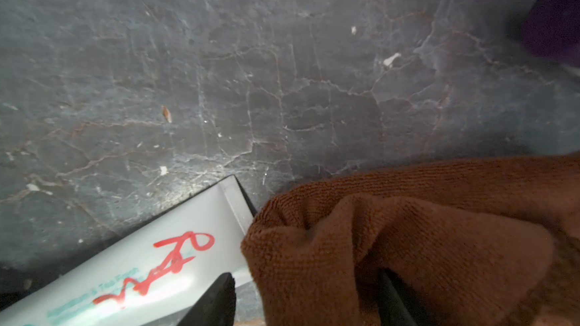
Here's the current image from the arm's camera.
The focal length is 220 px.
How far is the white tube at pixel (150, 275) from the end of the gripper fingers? 2.8 inches.
